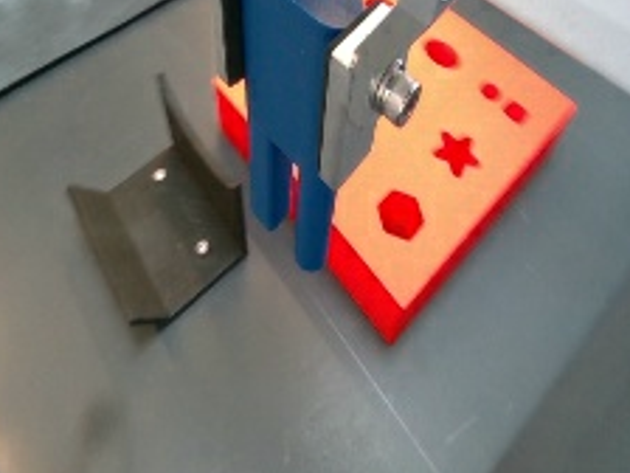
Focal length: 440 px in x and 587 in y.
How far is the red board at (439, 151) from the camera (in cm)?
36.2
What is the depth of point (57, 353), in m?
0.34
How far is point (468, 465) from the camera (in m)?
0.30
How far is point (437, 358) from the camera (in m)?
0.33
